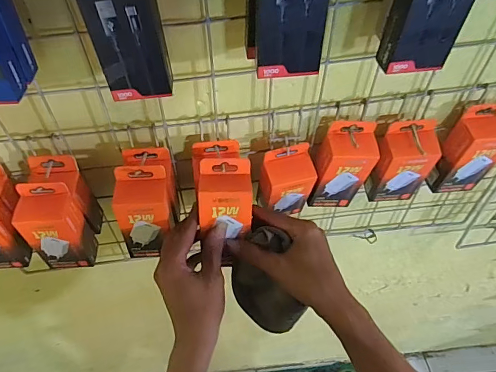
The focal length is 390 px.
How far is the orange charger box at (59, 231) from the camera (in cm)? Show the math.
Edge pixels: (29, 182), (74, 267)
True size ≈ 11.2 cm
Size in pixels = √((74 − 29)² + (267 − 182)²) = 96 px
Distance from the camera = focal length × true size / size in pixels = 390 × 11.2 / 96 = 45.5 cm
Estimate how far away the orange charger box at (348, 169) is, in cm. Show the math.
Edge pixels: (343, 120), (343, 207)
True size ≈ 10.9 cm
Size in pixels = 207 − 120 = 87 px
Distance from the camera = focal length × true size / size in pixels = 390 × 10.9 / 87 = 48.9 cm
